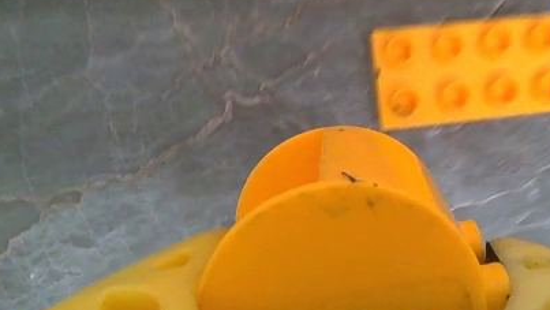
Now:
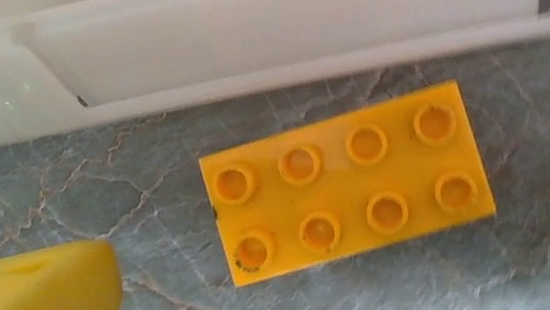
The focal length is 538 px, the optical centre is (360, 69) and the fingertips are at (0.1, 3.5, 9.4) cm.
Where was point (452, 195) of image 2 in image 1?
[546, 90]
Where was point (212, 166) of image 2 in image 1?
[382, 37]
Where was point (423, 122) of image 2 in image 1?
[536, 36]
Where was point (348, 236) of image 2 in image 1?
[472, 105]
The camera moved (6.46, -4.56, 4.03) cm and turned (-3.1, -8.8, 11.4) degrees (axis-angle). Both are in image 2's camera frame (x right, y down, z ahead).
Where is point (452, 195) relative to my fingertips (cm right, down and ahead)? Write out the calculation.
Match in image 1: (546, 90)
Lens distortion: small
With the camera's turn undone = (546, 90) rotated by (3.1, 8.8, -11.4) degrees = (642, 13)
Shift in x = 642 - 452 = 190 px
Pixels from centre = 642 - 360 = 282 px
Depth = (focal length × move right - pixels from centre × move ahead) / shift = (538 × 6.46 - 282 × 4.03) / 190 = (3475.48 - 1136.46) / 190 = 2339.02 / 190 = 12.3 cm
Right of the camera = (x - centre x) × depth / focal length = (452 - 360) × 12.3 / 538 = 2.1 cm
Down from the camera = (y - centre y) × depth / focal length = (195 - 69) × 12.3 / 538 = 2.9 cm
From the fingertips = (right, down, depth) - fingertips = (2.1, 2.9, 12.3) - (0.1, 3.5, 9.4) = (2.0, -0.6, 2.9) cm
If I closed now, would that point be between the fingertips? no
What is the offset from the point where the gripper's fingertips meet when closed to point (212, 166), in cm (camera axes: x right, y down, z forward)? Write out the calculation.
Match in image 1: (382, 37)
Lens distortion: small
With the camera's turn undone = (382, 37) rotated by (3.1, 8.8, -11.4) degrees = (456, -5)
Shift in x = 456 - 212 = 244 px
Pixels from centre = 456 - 360 = 96 px
Depth = (focal length × move right - pixels from centre × move ahead) / shift = (538 × 6.46 - 96 × 4.03) / 244 = (3475.48 - 386.88) / 244 = 3088.6 / 244 = 12.7 cm
Right of the camera = (x - centre x) × depth / focal length = (212 - 360) × 12.7 / 538 = -3.5 cm
Down from the camera = (y - centre y) × depth / focal length = (166 - 69) × 12.7 / 538 = 2.3 cm
From the fingertips = (right, down, depth) - fingertips = (-3.5, 2.3, 12.7) - (0.1, 3.5, 9.4) = (-3.6, -1.2, 3.3) cm
If I closed now, would that point be between the fingertips? no
